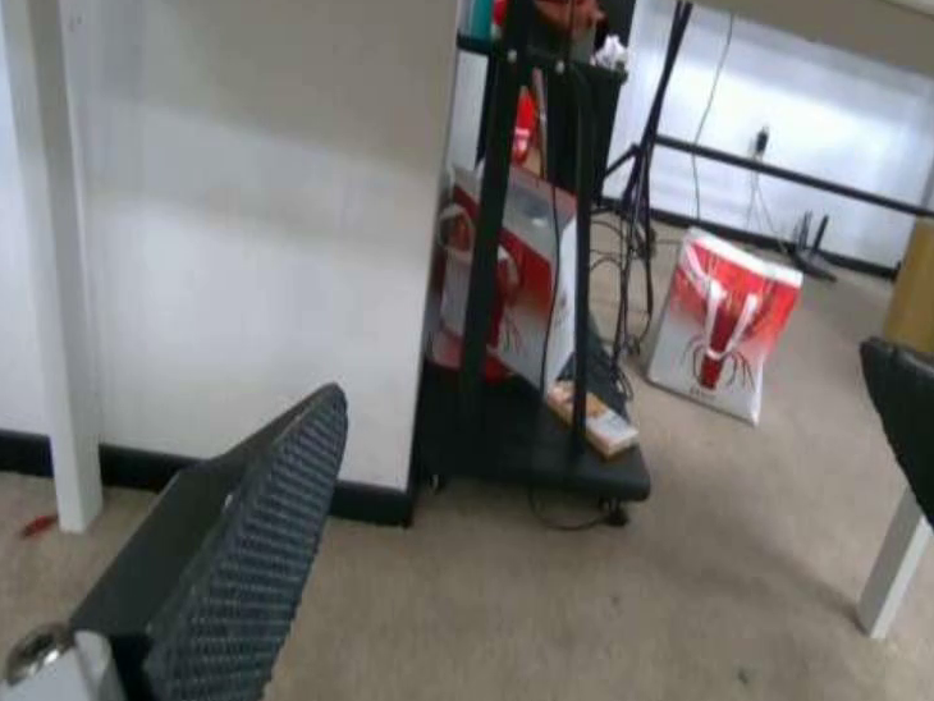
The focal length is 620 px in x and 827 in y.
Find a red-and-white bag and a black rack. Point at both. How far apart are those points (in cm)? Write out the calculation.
Red-and-white bag: at (728, 303), depth: about 144.3 cm
Black rack: at (494, 431), depth: about 107.0 cm
Offset in the image plane: about 54.3 cm
Depth offset = 144.3 - 107.0 = 37.3 cm
Distance = sqrt(offset in the image plane^2 + depth offset^2) = sqrt(54.3^2 + 37.3^2) = 65.9 cm
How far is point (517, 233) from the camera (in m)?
1.02
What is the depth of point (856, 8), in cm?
66.9
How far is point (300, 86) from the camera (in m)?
0.74
